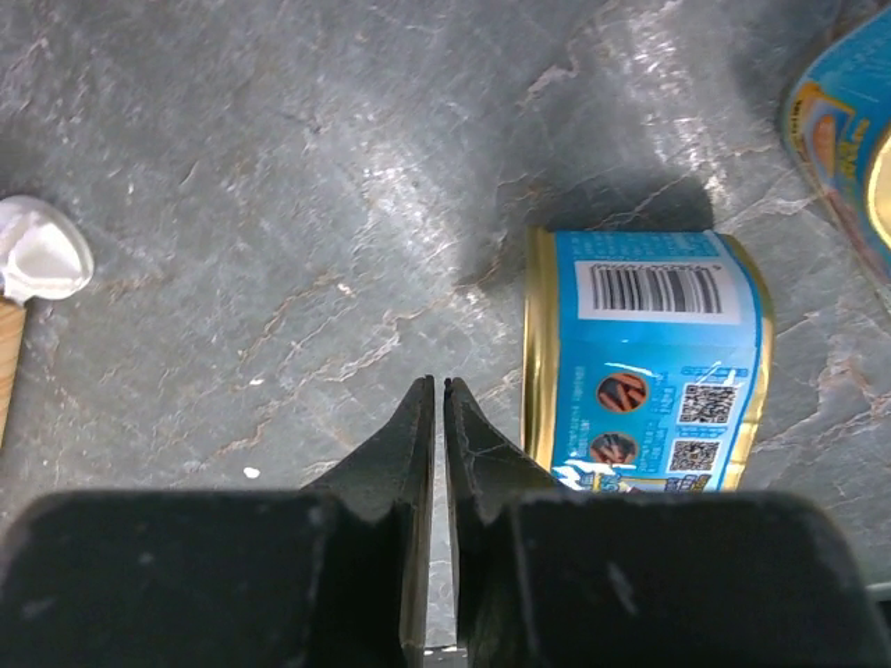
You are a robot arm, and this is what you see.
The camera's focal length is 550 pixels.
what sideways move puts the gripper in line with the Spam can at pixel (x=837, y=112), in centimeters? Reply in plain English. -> Compared with the fingertips, the Spam can at pixel (x=837, y=112) sits off to the side by 7.5 centimeters to the right.
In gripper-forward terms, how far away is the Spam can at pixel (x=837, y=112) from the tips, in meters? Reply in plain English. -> Ignoring sideways offset, the Spam can at pixel (x=837, y=112) is ahead of the fingertips along the tool axis by 0.015 meters.
